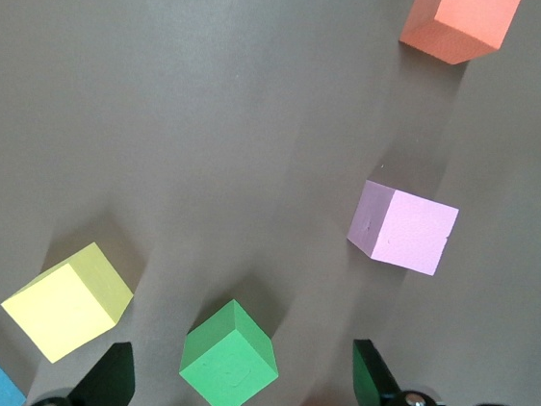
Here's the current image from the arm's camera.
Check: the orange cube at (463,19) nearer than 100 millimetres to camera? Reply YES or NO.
NO
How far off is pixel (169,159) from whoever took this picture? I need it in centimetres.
about 33.2 centimetres
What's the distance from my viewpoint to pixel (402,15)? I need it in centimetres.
about 33.4 centimetres
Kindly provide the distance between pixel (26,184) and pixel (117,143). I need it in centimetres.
about 8.7 centimetres
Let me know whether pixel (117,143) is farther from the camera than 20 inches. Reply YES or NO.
NO
